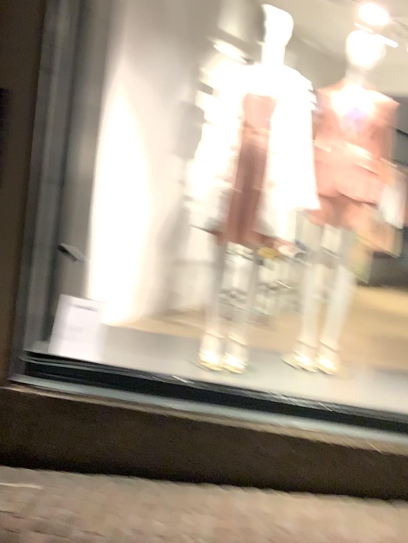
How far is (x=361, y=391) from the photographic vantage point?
3633mm

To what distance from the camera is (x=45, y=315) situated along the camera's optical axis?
3370 millimetres

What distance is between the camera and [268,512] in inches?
106

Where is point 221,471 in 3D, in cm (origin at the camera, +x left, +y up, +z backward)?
(-8, -92, -312)

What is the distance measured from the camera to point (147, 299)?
14.2ft

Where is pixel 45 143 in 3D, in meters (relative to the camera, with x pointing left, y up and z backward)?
(0.72, 0.59, -3.11)

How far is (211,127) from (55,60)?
820mm

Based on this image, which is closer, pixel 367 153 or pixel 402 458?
pixel 402 458

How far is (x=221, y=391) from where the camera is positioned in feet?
10.9

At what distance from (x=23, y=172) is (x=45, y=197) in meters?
0.15

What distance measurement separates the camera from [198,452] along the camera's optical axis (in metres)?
3.12

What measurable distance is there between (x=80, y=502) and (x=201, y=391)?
0.80 meters

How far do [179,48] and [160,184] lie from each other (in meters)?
0.71

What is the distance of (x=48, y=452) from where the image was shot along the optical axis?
3.17 m

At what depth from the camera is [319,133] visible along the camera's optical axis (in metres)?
3.47

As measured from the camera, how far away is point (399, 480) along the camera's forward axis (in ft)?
10.1

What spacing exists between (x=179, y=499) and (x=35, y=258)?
1.27m

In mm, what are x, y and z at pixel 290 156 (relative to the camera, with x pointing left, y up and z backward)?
(-443, 587, -3428)

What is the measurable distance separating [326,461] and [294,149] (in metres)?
1.53
